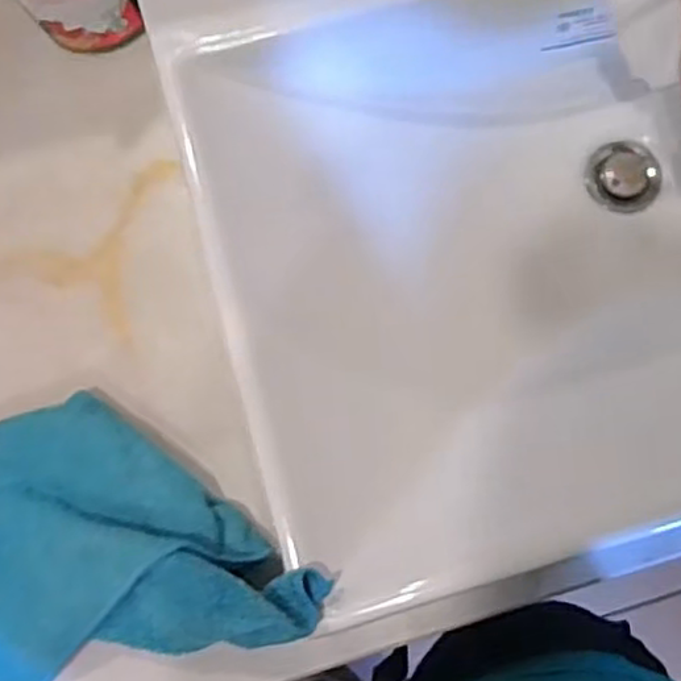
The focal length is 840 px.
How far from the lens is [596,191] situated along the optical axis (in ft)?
2.097

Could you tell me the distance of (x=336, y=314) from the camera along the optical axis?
1.757 feet

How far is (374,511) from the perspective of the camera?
506mm

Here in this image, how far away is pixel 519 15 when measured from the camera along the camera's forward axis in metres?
0.582

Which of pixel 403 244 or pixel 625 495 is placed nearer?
pixel 625 495

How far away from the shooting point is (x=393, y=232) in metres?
0.572

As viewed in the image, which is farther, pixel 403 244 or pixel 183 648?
pixel 403 244

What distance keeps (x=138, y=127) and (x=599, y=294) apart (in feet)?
1.138

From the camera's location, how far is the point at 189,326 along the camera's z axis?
0.573 metres

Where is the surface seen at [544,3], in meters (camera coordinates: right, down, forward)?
(0.148, -0.241, 0.577)

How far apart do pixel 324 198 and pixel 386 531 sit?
22.0cm

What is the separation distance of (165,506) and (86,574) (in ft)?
0.187

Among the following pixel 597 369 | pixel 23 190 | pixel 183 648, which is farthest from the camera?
pixel 23 190

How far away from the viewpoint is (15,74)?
61.8 centimetres

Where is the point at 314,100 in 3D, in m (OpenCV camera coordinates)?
(-0.014, -0.162, 0.569)

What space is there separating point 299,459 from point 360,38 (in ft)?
0.939

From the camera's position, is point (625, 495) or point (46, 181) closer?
point (625, 495)

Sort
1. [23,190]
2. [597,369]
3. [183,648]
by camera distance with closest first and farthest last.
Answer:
1. [183,648]
2. [597,369]
3. [23,190]

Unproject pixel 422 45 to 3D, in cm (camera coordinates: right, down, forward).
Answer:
(6.1, -20.9, 58.5)

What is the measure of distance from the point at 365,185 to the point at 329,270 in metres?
0.074

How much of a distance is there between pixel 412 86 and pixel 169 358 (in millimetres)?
254

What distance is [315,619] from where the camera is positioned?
46.3 cm

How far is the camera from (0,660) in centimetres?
54.4
